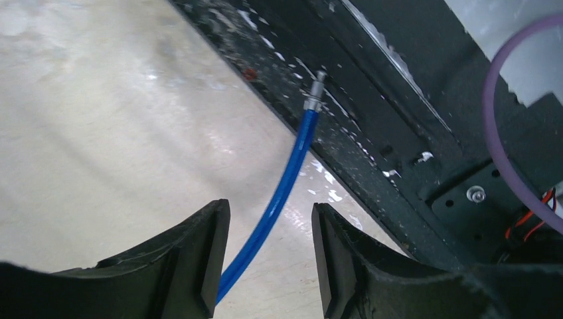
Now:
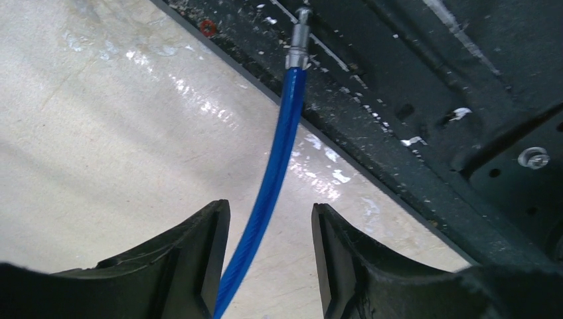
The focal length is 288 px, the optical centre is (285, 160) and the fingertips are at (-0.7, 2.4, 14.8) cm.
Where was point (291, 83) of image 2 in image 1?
[307, 119]
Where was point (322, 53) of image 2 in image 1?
[330, 102]
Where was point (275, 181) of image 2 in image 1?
[286, 189]
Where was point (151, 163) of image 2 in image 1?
[186, 168]
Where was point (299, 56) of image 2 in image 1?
[314, 103]
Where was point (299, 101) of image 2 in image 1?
[311, 133]
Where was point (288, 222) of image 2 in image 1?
[289, 230]
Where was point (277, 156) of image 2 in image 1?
[291, 169]
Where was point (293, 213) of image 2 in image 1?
[294, 222]
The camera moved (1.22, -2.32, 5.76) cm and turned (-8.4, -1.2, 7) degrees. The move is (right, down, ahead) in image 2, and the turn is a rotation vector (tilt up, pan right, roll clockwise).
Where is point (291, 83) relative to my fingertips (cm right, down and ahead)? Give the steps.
Same point in image 1: (307, 119)
Lens distortion: small
With the camera's turn undone = (307, 119) rotated by (8.4, 1.2, -7) degrees = (306, 72)
Disparity in x = 306 − 291 = 15 px
Pixels from centre = 306 − 285 = 21 px
Depth = (focal length × move right − pixels from centre × move ahead) ÷ disparity = (288 × 1.22 − 21 × 5.76) ÷ 15 = (351.36 − 120.96) ÷ 15 = 230.4 ÷ 15 = 15.4 cm
Right of the camera = (x − centre x) × depth ÷ focal length = (291 − 285) × 15.4 ÷ 288 = 0.3 cm
Down from the camera = (y − centre y) × depth ÷ focal length = (83 − 160) × 15.4 ÷ 288 = -4.1 cm
Offset = (right, down, depth) − fingertips = (0.3, -4.1, 15.4) − (-0.7, 2.4, 14.8) = (1.0, -6.5, 0.6) cm
Is that point where the fingertips would close? no
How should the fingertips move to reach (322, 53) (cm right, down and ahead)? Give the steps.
Same point in image 1: (330, 102)
Lens distortion: small
With the camera's turn undone = (330, 102) rotated by (8.4, 1.2, -7) degrees = (328, 50)
Disparity in x = 328 − 322 = 6 px, too small to triangulate
Depth ≈ 16.5 cm
Right of the camera = (x − centre x) × depth ÷ focal length = (322 − 285) × 16.5 ÷ 288 = 2.1 cm
Down from the camera = (y − centre y) × depth ÷ focal length = (53 − 160) × 16.5 ÷ 288 = -6.1 cm
Offset = (right, down, depth) − fingertips = (2.1, -6.1, 16.5) − (-0.7, 2.4, 14.8) = (2.8, -8.5, 1.7) cm
Is that point where the fingertips would close? no
